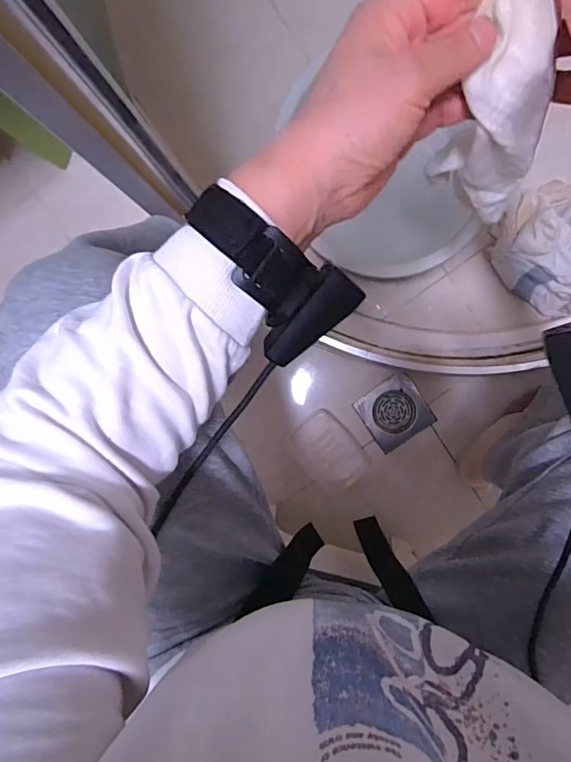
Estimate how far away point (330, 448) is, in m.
0.76
